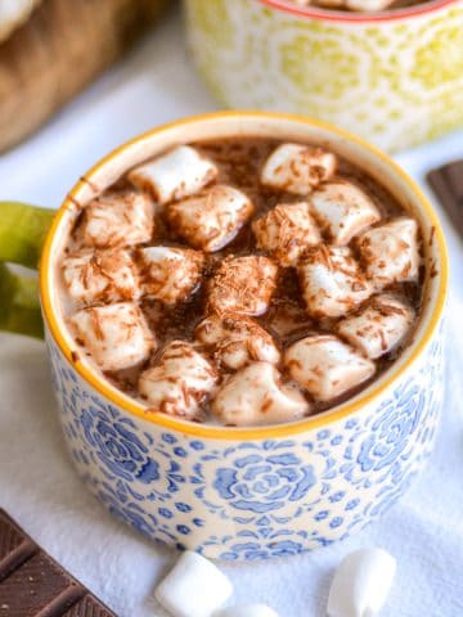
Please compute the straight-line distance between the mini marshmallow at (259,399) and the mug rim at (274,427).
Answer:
1 cm
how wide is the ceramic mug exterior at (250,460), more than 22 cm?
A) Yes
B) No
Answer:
B) No
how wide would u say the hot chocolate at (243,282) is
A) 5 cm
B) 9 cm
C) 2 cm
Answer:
B) 9 cm
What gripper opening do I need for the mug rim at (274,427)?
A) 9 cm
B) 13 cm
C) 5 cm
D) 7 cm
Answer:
A) 9 cm
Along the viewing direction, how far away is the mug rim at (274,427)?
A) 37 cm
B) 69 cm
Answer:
A) 37 cm
